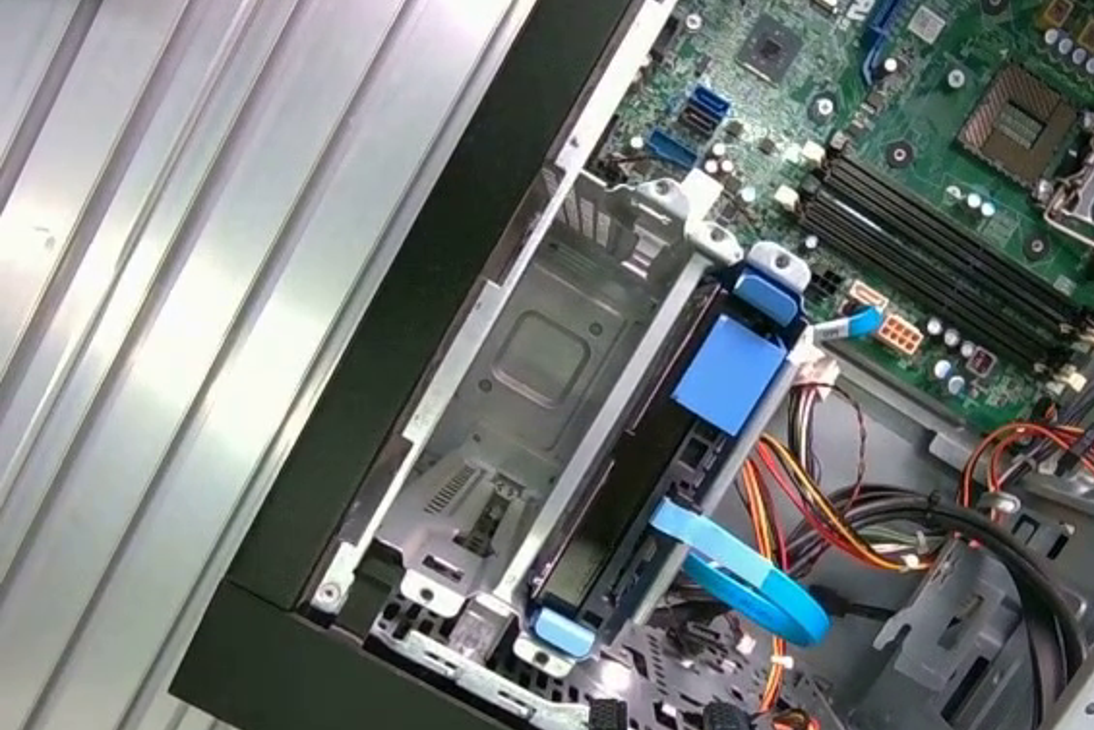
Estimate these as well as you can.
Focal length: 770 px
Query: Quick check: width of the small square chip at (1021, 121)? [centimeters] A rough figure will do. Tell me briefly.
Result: Around 4cm, I'd say.
